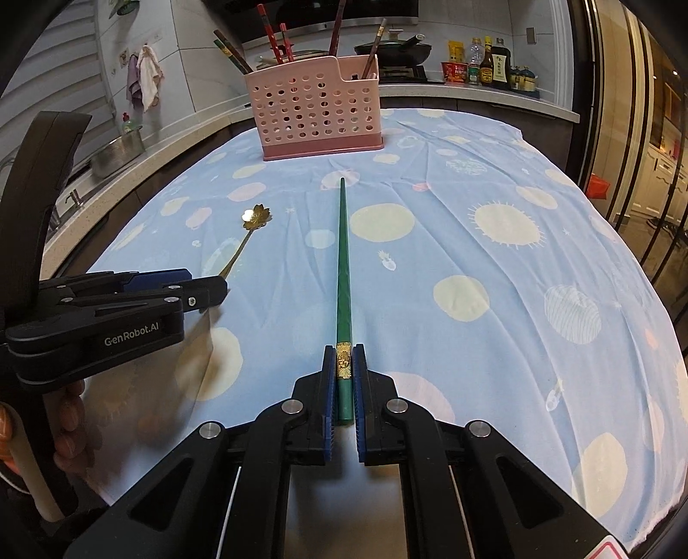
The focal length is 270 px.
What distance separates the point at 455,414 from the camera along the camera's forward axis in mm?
100

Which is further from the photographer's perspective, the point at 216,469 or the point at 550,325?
the point at 550,325

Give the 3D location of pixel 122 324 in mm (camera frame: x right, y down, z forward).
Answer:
(-80, 13, 70)

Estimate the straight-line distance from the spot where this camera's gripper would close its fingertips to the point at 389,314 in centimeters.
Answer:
3.5

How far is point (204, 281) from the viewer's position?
149 millimetres

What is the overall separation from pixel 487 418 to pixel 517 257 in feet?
0.387

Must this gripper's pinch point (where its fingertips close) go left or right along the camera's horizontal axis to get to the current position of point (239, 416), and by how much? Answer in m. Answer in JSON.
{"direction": "left", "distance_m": 0.052}

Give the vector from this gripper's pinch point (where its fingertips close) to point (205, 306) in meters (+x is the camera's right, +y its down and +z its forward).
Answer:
(-0.085, -0.026, 0.016)

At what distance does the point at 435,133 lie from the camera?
0.380m

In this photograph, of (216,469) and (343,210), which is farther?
(343,210)

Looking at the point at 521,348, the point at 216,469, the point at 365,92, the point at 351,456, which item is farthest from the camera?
the point at 365,92

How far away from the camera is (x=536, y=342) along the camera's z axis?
115mm

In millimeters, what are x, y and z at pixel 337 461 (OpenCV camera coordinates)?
(-3, 71, 94)

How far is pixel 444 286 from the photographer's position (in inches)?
5.97

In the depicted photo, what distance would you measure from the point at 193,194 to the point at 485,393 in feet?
1.314

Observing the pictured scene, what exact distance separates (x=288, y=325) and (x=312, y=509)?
0.097 meters

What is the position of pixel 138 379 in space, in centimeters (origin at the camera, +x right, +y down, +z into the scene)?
(-13.4, 5.8, 12.7)

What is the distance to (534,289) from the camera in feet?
0.458

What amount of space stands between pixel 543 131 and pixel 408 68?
0.584 meters

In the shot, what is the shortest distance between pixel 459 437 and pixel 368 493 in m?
0.047

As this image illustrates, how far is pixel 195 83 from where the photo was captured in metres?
0.673

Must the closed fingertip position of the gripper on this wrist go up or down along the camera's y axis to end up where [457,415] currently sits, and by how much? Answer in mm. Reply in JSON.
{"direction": "down", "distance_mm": 19}

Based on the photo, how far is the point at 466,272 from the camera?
157 millimetres

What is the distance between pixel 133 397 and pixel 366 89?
1.317 feet

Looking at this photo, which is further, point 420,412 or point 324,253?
point 324,253

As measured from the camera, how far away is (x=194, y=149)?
61.7 centimetres

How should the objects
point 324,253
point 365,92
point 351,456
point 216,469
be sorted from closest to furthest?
point 216,469, point 351,456, point 324,253, point 365,92
